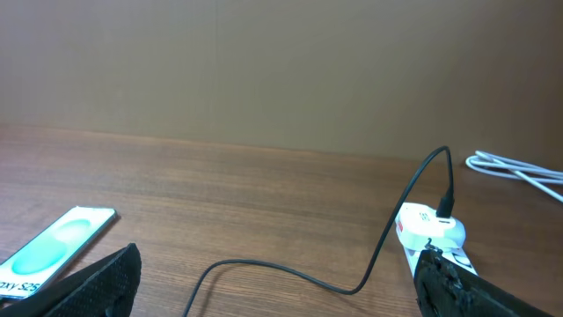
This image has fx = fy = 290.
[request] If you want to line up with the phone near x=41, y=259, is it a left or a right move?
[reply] left
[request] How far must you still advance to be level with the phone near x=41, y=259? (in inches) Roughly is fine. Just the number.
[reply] 7
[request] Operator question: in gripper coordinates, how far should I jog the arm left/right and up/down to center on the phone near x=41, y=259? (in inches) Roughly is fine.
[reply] left 11 / down 6
